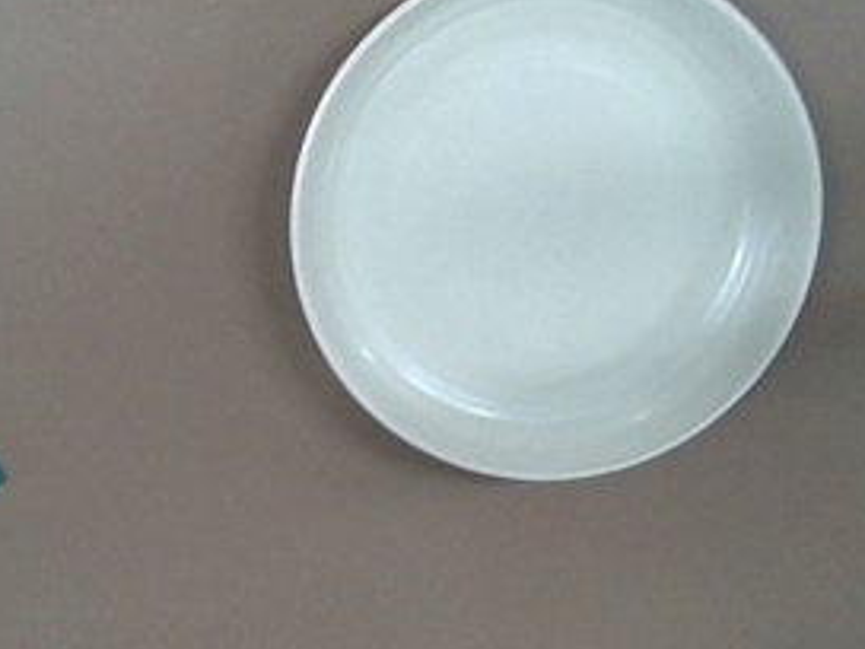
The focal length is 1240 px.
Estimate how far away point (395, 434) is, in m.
0.47
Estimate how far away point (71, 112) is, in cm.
46.5
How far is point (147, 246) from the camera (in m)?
0.48
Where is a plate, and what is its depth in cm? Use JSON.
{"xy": [558, 182], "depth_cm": 47.1}
